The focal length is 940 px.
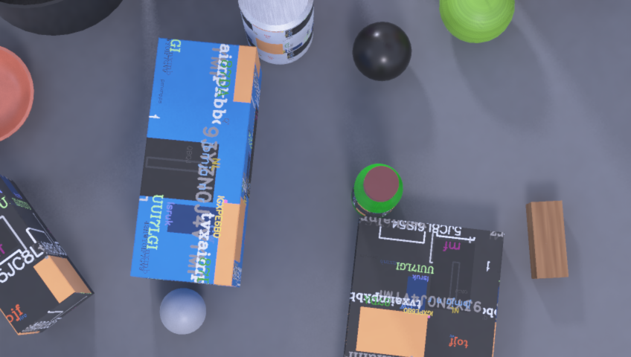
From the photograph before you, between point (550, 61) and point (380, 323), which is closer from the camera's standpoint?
point (380, 323)

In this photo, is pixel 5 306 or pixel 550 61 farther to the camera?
pixel 550 61

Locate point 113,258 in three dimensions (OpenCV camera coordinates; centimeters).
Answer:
(-19.4, 7.7, 90.4)

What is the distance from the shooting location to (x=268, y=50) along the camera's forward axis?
878 mm

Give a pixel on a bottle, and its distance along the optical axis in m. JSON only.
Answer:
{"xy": [376, 190], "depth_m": 0.807}

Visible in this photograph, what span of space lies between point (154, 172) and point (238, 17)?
0.206m

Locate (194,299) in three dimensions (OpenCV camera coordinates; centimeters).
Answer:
(-11.1, 11.1, 86.4)

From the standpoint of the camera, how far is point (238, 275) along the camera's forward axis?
86.9cm

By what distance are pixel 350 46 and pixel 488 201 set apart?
20.4cm

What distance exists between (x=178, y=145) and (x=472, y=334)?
318 mm

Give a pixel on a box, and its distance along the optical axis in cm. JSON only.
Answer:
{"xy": [198, 163], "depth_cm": 81.6}

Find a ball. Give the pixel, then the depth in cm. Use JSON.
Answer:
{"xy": [182, 311], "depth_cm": 85.5}

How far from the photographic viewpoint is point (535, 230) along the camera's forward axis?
887mm

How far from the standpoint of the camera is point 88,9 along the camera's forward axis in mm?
888

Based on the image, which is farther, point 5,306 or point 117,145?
point 117,145

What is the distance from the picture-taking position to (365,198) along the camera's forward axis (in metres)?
0.826

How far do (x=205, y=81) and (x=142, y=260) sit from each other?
0.165m

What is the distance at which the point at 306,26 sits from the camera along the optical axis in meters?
0.846

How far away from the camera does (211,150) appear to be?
32.19 inches

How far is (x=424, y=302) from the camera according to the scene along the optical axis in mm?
869
